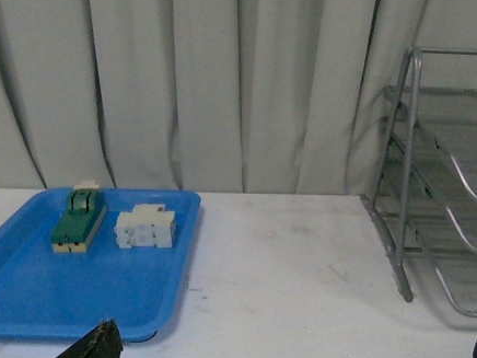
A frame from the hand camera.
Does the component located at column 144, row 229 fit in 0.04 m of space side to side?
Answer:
no
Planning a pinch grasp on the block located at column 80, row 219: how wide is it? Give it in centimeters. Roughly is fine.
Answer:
I'd say 5 cm.
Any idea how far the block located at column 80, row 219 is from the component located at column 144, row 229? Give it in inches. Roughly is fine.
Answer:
Straight line: 4 in.
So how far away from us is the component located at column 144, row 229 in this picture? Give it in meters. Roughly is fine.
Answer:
That's 0.59 m.
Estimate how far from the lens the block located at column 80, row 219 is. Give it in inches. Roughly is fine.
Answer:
About 24 in from the camera.
